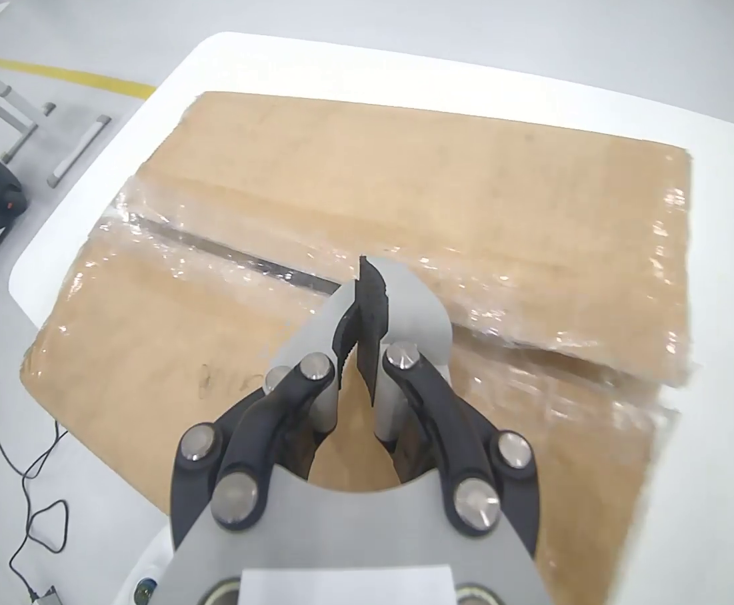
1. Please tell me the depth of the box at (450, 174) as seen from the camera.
158 mm
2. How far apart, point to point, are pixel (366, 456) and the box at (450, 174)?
135 mm
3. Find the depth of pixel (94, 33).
2014 mm
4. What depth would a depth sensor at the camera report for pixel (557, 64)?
1106 mm
